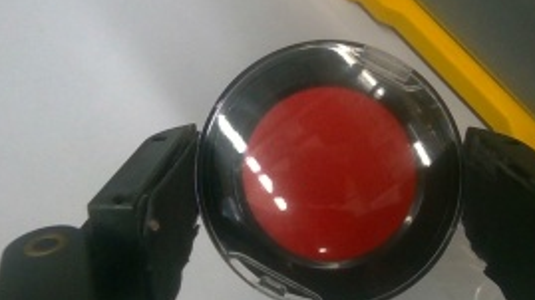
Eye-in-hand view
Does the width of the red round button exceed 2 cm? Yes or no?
yes

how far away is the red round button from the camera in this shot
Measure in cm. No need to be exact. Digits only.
8

